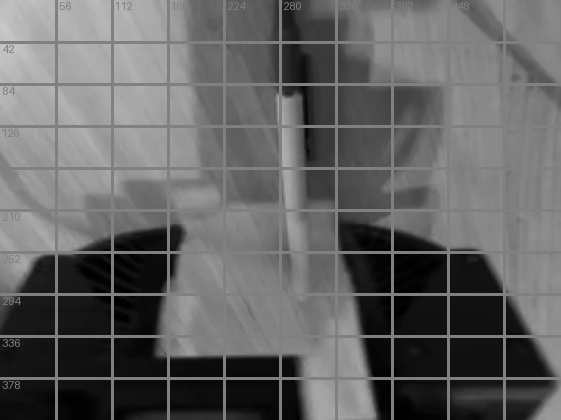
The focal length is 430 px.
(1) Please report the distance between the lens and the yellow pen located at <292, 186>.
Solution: Around 18.6 centimetres
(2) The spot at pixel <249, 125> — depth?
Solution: Around 17.6 centimetres
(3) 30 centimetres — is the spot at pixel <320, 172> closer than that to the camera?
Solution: Yes
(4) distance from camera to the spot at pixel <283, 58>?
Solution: Around 15.3 centimetres
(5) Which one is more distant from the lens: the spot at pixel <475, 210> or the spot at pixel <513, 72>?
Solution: The spot at pixel <475, 210>
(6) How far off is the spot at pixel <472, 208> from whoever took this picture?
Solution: Around 20.9 centimetres
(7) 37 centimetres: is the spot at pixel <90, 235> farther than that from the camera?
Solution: No
